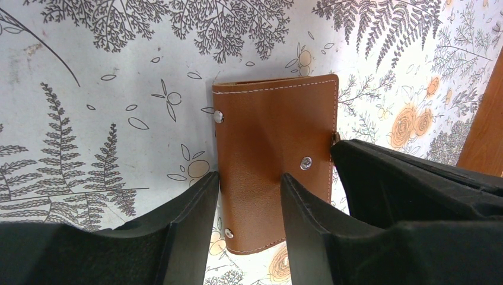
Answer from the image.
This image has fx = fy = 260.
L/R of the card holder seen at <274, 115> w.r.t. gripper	right
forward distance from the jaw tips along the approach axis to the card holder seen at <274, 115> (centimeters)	2.1
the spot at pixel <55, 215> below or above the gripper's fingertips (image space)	below
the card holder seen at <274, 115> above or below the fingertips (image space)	above
